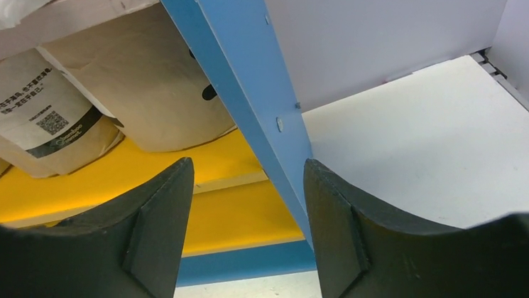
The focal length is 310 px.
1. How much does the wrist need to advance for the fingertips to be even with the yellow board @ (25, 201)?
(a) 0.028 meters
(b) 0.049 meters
(a)
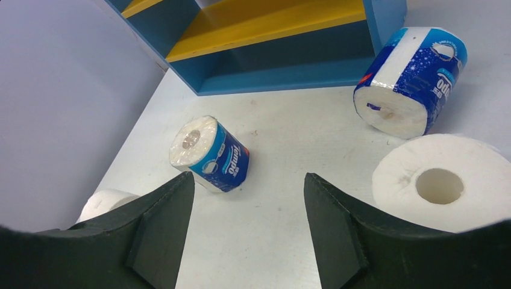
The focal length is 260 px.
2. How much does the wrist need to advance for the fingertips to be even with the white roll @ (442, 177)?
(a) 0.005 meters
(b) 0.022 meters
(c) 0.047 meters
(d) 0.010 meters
(c)
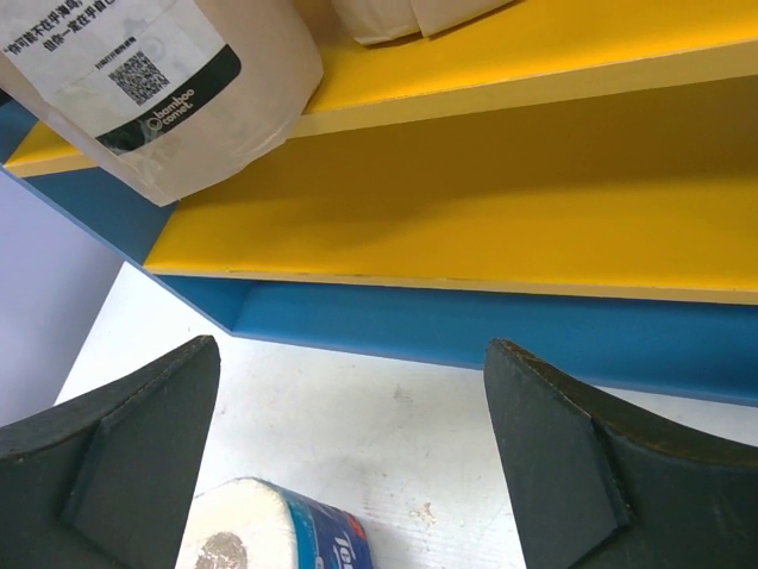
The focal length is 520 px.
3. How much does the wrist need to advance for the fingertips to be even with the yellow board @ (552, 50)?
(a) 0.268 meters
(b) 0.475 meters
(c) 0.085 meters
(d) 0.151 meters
(c)
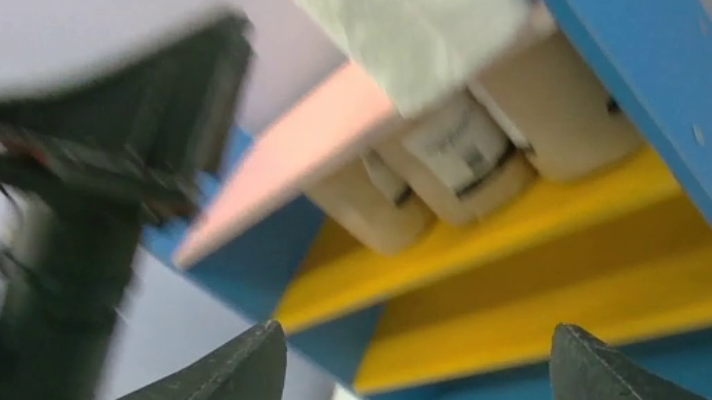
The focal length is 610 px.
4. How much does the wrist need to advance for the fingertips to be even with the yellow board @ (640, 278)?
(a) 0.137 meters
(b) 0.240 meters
(b)
